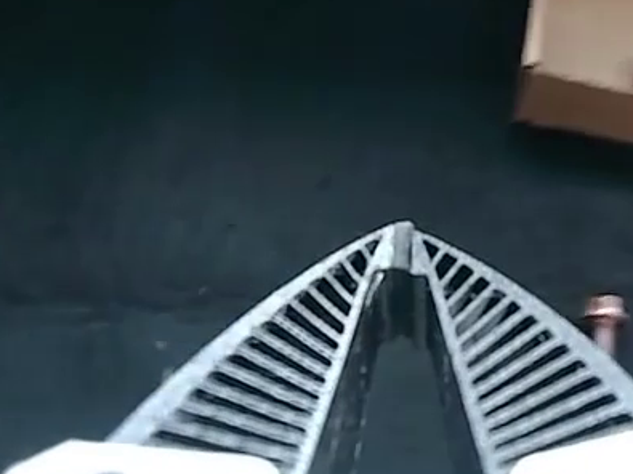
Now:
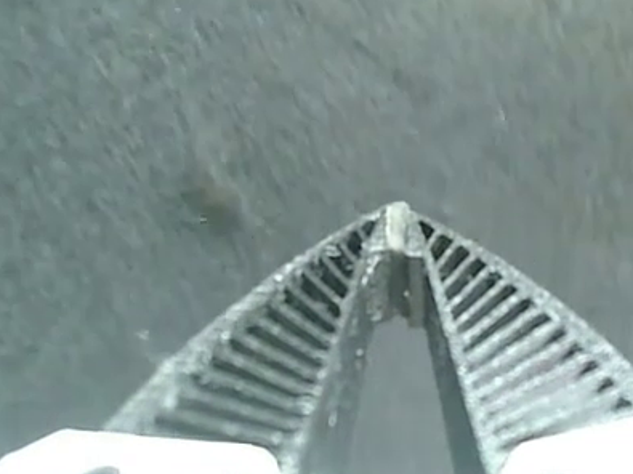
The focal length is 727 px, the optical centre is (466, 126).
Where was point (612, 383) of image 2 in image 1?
on the gripper
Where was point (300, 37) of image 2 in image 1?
hidden
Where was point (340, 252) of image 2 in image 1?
on the gripper
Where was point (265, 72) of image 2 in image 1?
hidden
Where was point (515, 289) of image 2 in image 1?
on the gripper
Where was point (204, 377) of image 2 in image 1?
on the gripper
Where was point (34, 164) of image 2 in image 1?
out of view
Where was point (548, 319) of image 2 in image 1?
on the gripper
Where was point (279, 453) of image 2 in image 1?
on the gripper
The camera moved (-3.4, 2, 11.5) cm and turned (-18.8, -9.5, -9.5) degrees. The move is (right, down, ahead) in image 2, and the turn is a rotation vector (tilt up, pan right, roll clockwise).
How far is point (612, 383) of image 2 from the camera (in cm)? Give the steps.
Match in image 1: it moves with the camera, so can't triangulate
Depth by eye ≈ 8.7 cm
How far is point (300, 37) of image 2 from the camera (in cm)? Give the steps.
Match in image 1: hidden, so can't triangulate
Depth by eye ≈ 15.3 cm
